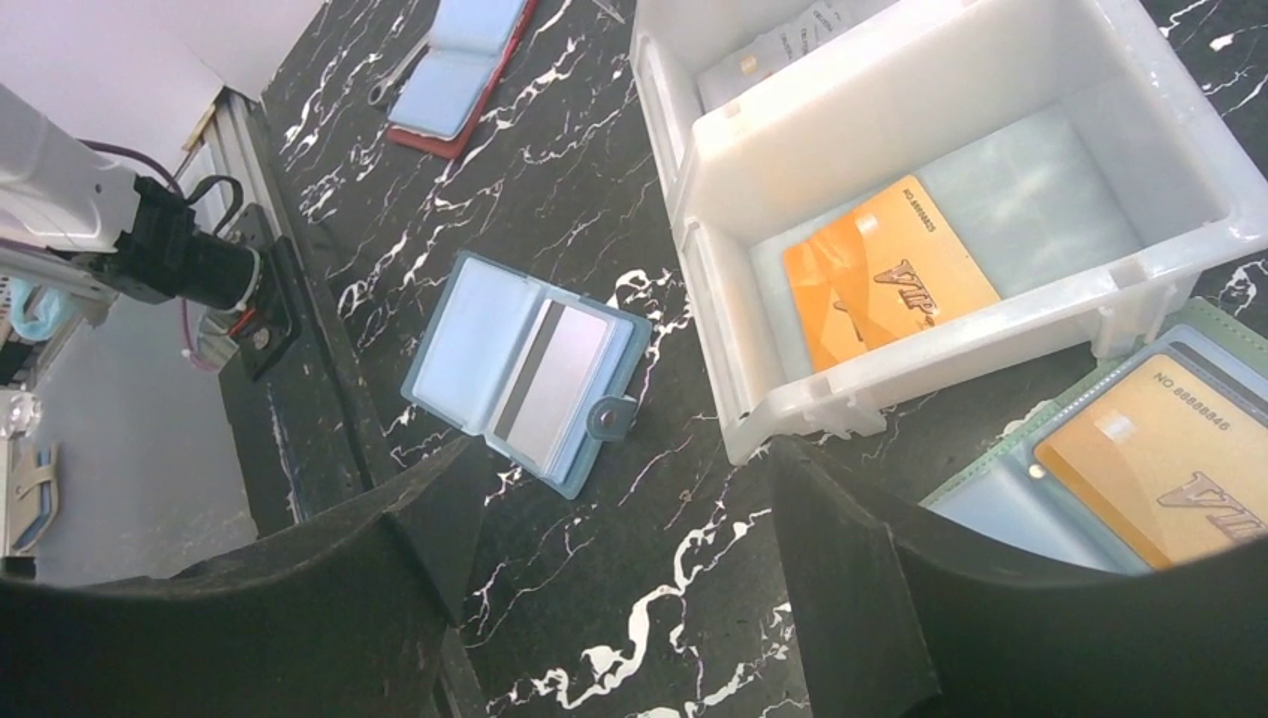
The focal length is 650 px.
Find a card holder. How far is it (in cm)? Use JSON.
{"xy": [456, 335], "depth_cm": 40.7}
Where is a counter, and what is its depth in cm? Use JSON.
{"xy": [598, 195], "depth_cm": 39.7}
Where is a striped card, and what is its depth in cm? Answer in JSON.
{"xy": [556, 377], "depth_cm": 36.4}
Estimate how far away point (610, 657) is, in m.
0.32
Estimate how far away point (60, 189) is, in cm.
41.8
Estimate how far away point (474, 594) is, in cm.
37.2
